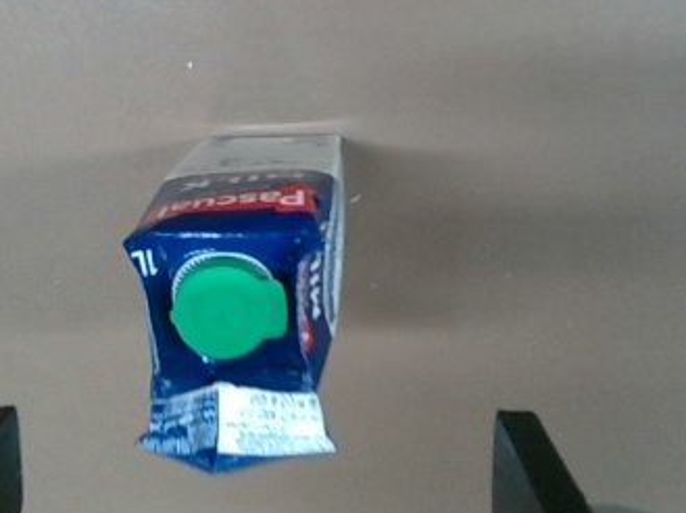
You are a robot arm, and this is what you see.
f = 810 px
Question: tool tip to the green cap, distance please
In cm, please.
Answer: 8.8 cm

